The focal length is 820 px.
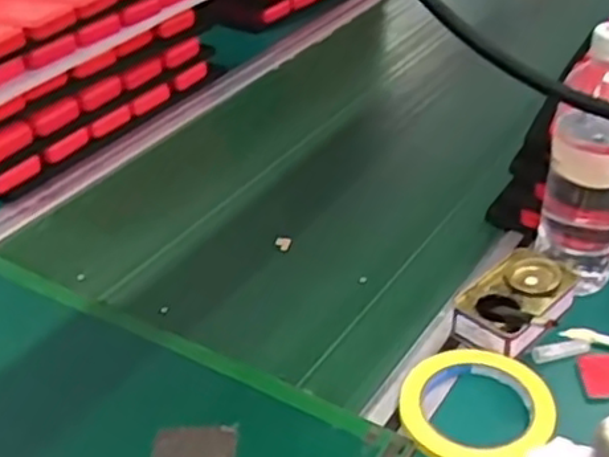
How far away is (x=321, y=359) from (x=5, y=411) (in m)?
0.35

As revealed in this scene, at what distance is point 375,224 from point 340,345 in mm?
129

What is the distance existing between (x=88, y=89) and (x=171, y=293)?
339 mm

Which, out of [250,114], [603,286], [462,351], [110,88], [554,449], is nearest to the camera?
[554,449]

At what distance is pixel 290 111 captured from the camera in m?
0.77

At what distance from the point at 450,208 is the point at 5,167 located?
492 millimetres

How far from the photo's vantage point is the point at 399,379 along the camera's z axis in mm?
623

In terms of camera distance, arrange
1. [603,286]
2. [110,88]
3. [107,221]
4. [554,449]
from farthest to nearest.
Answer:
[110,88], [107,221], [603,286], [554,449]

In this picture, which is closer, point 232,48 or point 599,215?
point 599,215

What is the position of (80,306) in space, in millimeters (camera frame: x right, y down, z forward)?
(-189, 66, 709)

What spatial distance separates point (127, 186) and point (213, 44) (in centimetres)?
46.1

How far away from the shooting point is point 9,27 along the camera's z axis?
93.3 centimetres

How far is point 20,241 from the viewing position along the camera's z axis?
91.0cm

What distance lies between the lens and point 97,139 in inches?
41.29

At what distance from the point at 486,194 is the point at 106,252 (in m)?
0.42

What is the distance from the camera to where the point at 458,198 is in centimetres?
77.6

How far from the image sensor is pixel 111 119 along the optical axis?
3.508ft

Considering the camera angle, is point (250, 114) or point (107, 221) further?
point (107, 221)

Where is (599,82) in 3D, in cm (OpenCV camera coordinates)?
(21.7, -10.7, 59.7)

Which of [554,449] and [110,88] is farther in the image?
[110,88]

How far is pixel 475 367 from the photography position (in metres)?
0.61

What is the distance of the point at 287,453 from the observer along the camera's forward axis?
0.55 meters

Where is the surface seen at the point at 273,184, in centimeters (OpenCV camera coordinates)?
(-2.9, -4.1, 77.2)
